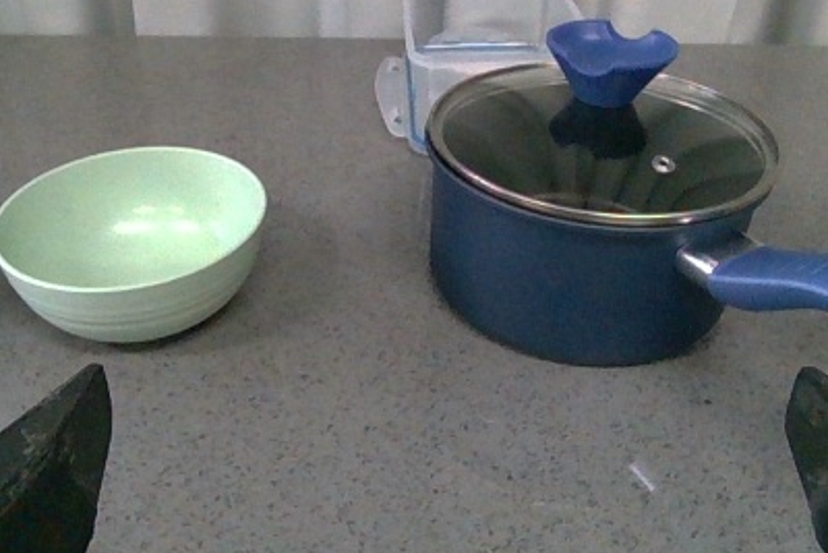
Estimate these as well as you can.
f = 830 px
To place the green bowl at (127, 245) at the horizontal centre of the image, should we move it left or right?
right
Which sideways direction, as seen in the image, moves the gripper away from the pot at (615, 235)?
left
